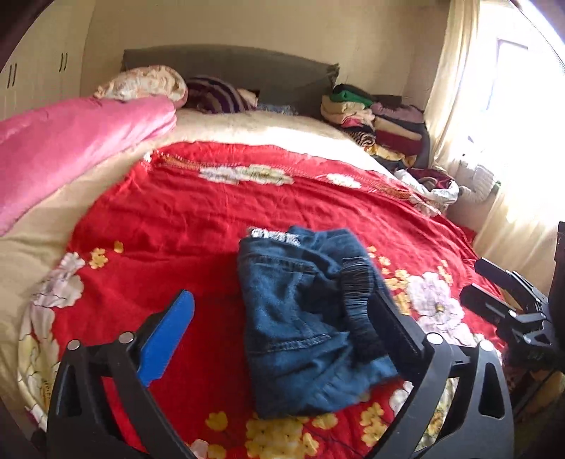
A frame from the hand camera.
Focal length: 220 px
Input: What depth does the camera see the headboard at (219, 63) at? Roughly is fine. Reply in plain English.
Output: Looks like 144 centimetres.
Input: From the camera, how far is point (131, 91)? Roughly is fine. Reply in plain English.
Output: Somewhere near 67 centimetres.
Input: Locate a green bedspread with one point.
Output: I can't find the green bedspread in this picture.
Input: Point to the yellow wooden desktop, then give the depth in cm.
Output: I don't see the yellow wooden desktop anywhere in the frame.
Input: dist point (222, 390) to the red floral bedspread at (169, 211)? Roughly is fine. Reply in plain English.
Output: roughly 25 centimetres
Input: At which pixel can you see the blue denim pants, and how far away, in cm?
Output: (303, 317), 18 centimetres
